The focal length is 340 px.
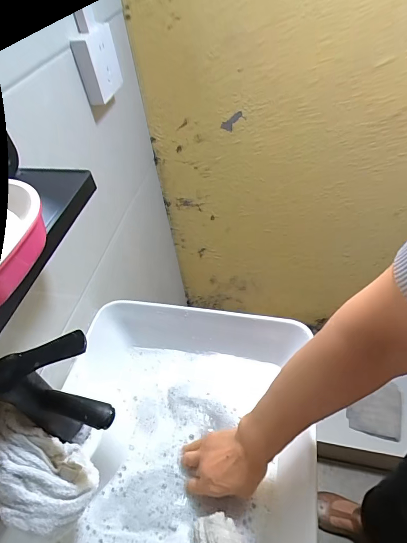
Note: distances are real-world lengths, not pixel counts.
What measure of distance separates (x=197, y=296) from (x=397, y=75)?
841 millimetres

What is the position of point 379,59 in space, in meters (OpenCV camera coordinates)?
(0.300, -0.361, 0.571)

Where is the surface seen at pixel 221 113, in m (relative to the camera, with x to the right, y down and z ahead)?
(0.038, -0.326, 0.691)

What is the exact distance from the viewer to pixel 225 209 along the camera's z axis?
0.884 meters

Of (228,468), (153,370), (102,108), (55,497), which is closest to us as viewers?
(55,497)

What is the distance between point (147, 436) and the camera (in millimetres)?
538

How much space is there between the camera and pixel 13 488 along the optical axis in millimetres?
353

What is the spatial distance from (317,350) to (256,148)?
0.540 m

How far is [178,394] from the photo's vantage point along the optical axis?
570 mm

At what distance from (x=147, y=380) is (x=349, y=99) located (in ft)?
2.093

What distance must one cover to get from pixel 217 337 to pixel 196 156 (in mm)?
432

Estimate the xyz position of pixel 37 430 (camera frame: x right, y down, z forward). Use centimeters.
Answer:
(-19.0, 18.1, 38.2)

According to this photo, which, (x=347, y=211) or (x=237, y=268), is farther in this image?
(x=237, y=268)

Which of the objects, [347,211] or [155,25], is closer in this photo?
[155,25]

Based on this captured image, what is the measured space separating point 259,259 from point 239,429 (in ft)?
2.057

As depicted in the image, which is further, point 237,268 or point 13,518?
point 237,268

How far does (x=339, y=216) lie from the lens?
83.1 cm

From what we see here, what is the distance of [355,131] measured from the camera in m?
0.673

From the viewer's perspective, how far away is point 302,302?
1109 mm

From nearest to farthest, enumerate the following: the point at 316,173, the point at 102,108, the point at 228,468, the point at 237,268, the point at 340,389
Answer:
the point at 340,389
the point at 228,468
the point at 102,108
the point at 316,173
the point at 237,268

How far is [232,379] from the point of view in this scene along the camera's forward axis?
1.899 ft

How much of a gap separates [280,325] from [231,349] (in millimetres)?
102

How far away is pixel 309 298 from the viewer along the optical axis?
1.087 metres
